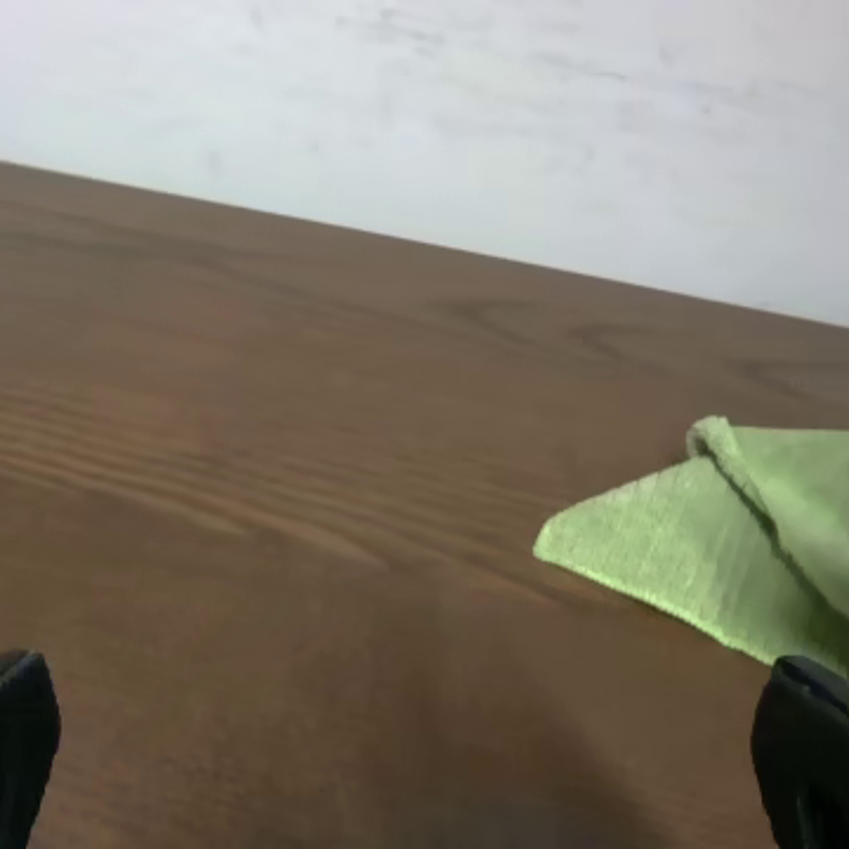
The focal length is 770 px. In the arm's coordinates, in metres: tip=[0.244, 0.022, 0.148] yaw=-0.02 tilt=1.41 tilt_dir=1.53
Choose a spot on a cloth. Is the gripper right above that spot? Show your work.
Cloth: pixel (732, 538)
Going straight down, the gripper lands: below the image
Offset right in the image ≈ 0.179 m
Offset up in the image ≈ 0.208 m
Image right, in the arm's axes = (cos(yaw), sin(yaw)) = (cos(-0.02), sin(-0.02)) = (1.000, -0.020)
Image up, in the arm's axes = (-sin(yaw), cos(yaw)) = (0.020, 1.000)
Move = offset right · image right + offset up · image up = 0.179 · (1.000, -0.020) + 0.208 · (0.020, 1.000) = (0.183, 0.204) m
Goal = tip + move = (0.244, 0.022) + (0.183, 0.204) = (0.427, 0.226) m
Length of the move = √(0.183² + 0.204²) = 0.274 m
Lined up (within 0.02 m)? 0.274 ≥ 0.02, so no
